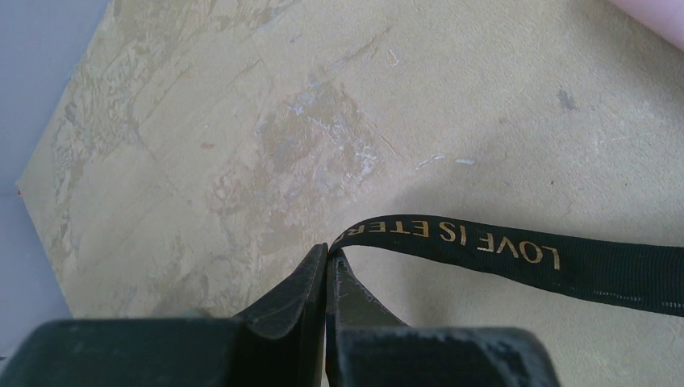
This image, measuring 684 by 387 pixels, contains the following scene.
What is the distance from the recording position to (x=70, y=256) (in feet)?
1.242

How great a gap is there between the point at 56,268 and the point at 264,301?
44.0 cm

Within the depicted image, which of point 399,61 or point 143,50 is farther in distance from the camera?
point 143,50

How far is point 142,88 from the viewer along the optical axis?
0.308m

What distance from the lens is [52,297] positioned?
400mm

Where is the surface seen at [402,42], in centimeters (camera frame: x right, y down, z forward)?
(3.2, -8.7, 19.8)

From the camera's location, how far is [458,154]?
187mm

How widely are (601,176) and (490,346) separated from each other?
16.6cm

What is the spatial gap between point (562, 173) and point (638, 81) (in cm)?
4.9

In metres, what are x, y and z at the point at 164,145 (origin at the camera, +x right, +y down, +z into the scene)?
(-0.156, -0.042, 0.298)

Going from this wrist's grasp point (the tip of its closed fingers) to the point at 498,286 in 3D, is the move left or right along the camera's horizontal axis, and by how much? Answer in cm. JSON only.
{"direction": "right", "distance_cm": 8.7}

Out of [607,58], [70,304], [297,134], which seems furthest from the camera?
[70,304]

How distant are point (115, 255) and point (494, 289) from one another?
343 millimetres

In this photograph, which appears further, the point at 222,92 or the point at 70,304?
the point at 70,304

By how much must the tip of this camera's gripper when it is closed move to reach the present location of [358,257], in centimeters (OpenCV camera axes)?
(1.5, 1.5, 6.9)

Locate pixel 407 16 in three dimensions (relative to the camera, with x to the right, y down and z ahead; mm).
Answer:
(35, -101, 196)

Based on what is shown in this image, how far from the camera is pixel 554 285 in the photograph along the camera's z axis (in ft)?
0.481

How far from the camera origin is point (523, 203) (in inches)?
6.84

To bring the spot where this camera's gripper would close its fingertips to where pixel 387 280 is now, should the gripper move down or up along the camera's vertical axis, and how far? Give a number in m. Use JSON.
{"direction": "down", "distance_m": 0.027}

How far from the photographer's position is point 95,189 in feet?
1.150

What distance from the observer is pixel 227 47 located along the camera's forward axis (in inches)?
10.23

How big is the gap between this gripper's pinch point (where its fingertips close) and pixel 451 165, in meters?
0.086

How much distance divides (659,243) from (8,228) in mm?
608

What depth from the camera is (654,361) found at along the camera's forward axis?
15.3cm

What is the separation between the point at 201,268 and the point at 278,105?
0.485 feet

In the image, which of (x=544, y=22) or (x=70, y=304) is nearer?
(x=544, y=22)

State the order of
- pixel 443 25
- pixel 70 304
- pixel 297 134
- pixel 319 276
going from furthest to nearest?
pixel 70 304 → pixel 297 134 → pixel 443 25 → pixel 319 276
